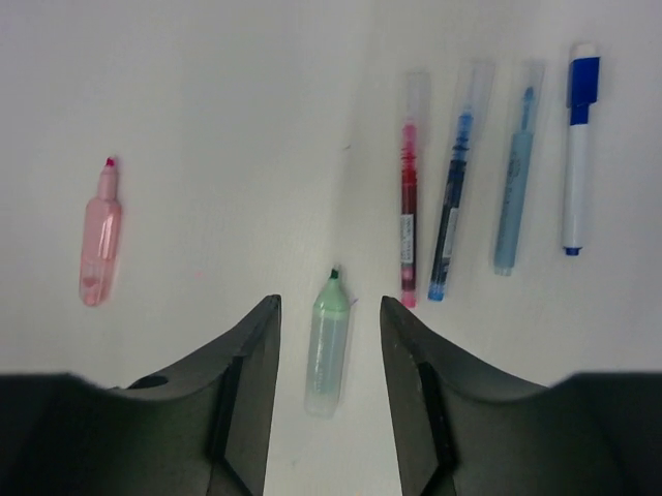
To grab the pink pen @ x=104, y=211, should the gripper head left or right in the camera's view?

left

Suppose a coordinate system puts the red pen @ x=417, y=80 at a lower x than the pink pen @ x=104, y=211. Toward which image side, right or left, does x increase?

left

